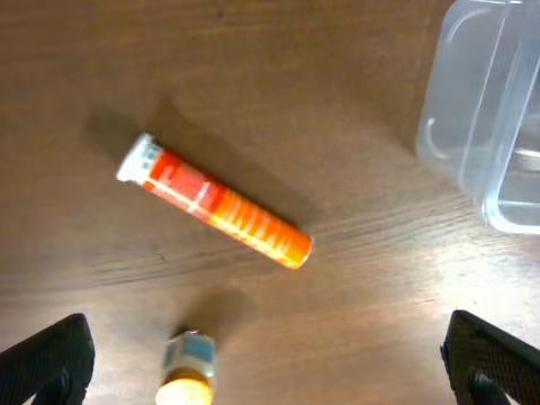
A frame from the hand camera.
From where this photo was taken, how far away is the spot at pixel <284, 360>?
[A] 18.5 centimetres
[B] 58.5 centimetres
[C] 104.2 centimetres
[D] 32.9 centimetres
D
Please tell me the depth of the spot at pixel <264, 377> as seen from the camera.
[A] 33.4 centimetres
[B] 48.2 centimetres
A
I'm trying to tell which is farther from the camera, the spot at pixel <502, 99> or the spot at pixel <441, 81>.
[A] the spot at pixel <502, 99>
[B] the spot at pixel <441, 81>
B
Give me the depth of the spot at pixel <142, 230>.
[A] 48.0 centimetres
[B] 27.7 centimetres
B
